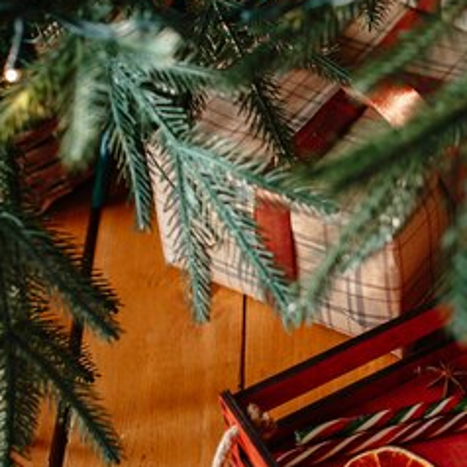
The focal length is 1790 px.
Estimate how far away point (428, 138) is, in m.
0.822
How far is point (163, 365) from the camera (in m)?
1.146
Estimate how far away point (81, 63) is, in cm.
87.4
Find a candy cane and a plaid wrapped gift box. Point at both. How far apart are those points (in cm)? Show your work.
Candy cane: pixel (415, 430), depth ≈ 107.3 cm
Plaid wrapped gift box: pixel (311, 228), depth ≈ 109.0 cm
Difference in the image plane ≈ 13.7 cm
Depth difference = 109.0 - 107.3 = 1.7 cm
Total distance = √(difference in the image plane² + depth difference²) = √(13.7² + 1.7²) = 13.8 cm
